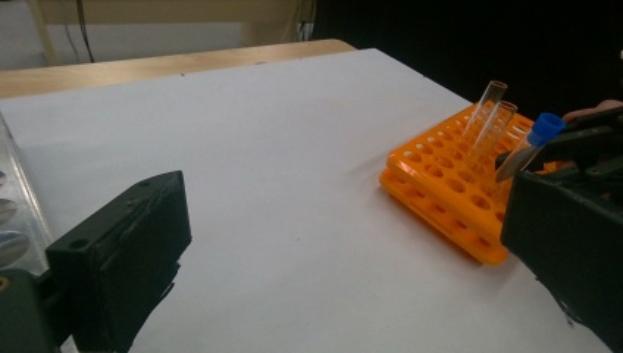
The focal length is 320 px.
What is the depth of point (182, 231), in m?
0.085
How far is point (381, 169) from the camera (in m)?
0.346
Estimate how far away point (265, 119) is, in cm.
37.4
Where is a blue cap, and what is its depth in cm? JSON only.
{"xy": [548, 125], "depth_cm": 21.2}
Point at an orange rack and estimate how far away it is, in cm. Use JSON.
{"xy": [450, 194], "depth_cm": 25.9}
